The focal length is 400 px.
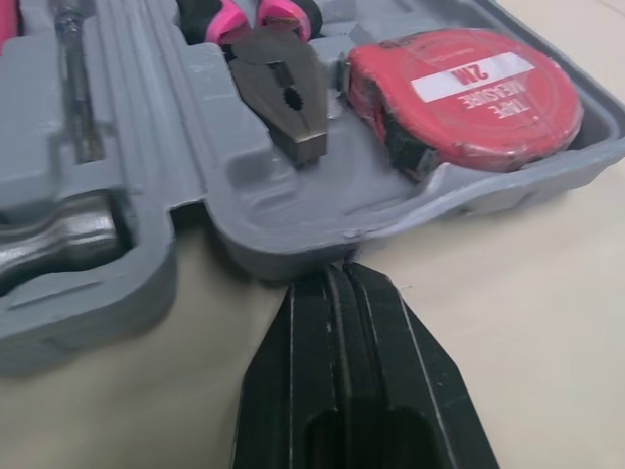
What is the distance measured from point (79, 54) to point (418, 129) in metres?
0.11

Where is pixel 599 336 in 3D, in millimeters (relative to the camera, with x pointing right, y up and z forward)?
(71, -25, 97)

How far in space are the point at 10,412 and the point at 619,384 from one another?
0.432 feet

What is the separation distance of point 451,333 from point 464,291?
1.3 cm

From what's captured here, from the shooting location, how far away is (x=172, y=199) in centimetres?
8.6

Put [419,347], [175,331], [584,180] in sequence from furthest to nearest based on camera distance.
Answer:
[584,180]
[175,331]
[419,347]

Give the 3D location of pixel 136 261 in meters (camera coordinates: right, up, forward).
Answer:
(-0.034, -0.005, 0.076)

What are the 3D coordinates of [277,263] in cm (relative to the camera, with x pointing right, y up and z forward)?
(-0.7, -0.6, 8.2)

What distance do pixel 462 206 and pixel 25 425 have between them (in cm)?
10.3

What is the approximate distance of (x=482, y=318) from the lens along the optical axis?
0.319ft

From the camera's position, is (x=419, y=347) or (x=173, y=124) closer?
(x=419, y=347)

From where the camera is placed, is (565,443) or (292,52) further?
(292,52)

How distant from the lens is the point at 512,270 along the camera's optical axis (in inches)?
4.18

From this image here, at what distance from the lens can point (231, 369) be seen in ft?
0.28

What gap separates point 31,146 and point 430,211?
0.10m

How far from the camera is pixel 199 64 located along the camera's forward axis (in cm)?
11.7

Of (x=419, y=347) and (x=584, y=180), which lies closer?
(x=419, y=347)

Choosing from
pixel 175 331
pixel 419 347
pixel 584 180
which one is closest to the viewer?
pixel 419 347

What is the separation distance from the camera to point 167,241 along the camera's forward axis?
7.9 centimetres

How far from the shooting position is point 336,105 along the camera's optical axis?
123 millimetres

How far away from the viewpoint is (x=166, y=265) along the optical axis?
77mm

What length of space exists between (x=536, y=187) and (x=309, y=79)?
70 millimetres

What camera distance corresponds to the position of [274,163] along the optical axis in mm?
106
